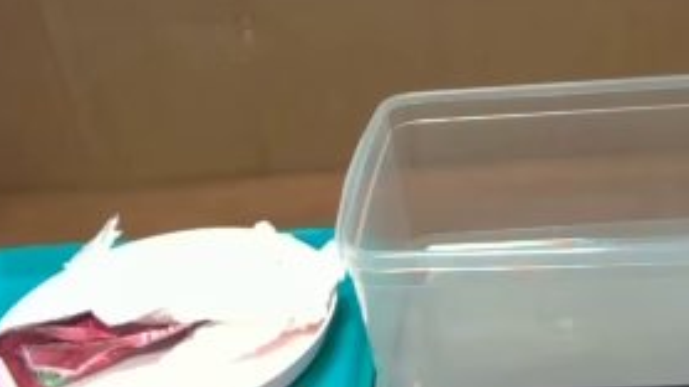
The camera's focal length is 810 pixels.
What's the range from the camera to the surface at (58,35)? Give it in cm. Just the number.
61.4

dist the surface at (26,33) to the surface at (529,102)? Give it in cm. Just the number.
38.7

Need depth of the surface at (514,234) from the camera. Give it in cm. Just the number.
48.3

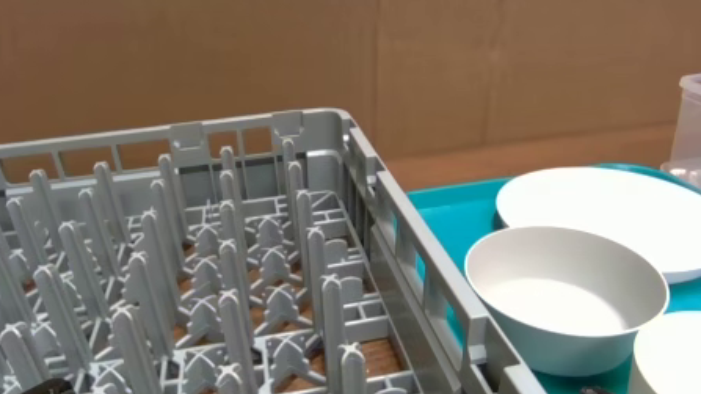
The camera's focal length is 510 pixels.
What's the range from the camera to the surface at (333,344)? Give it in cm. Just the number.
27.3

dist the surface at (532,118) to the surface at (87,118)? Give it in cm. Just the number.
52.7

Need depth of the surface at (87,118) from the camera. Give it in cm. Just the number.
53.2

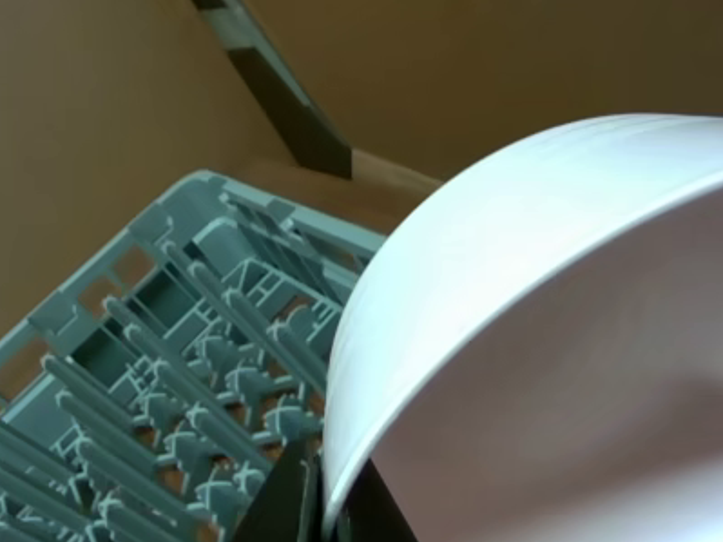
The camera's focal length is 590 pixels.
What's the range from the camera to the surface at (453,330)? Give it in cm. Just the number.
7.0

dist the surface at (626,301) to the surface at (453,330)? Give it in cm. Just the number.
6.7

Need depth of the surface at (316,162) from the camera. Give it in cm. Just the number.
66.6

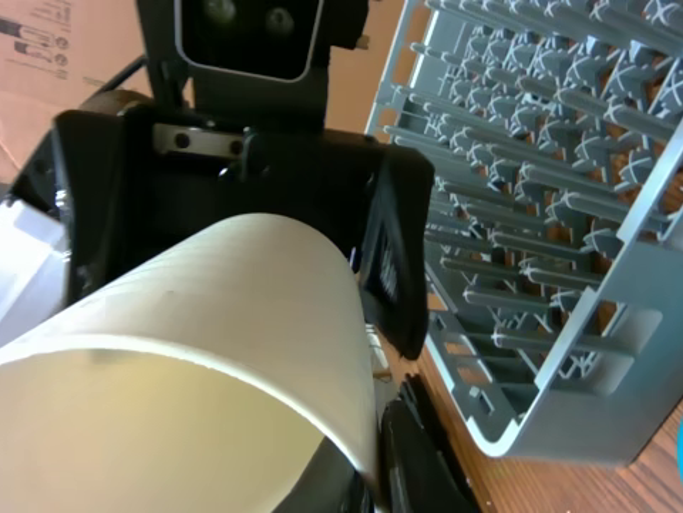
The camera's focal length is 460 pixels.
What's the range from the camera to the surface at (67,94)? Give it in cm. Just the number.
75.9

dist the surface at (245,30) to the surface at (281,270)? Give it in cm. Just the number.
9.7

Need depth of the surface at (2,342) from the camera. Give it in cm. Just the number.
27.6

